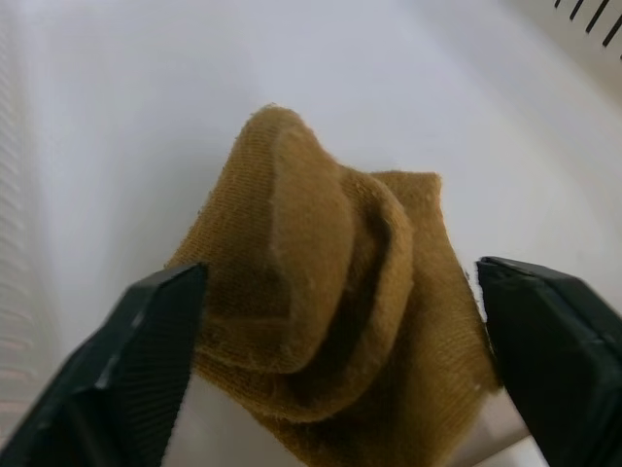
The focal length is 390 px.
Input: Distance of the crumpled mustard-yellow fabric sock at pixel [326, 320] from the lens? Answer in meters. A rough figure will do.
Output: About 0.08 m.
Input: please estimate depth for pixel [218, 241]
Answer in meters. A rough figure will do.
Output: About 0.10 m.
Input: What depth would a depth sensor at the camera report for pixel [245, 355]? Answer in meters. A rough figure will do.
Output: About 0.09 m.
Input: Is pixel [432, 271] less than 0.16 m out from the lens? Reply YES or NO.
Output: YES.
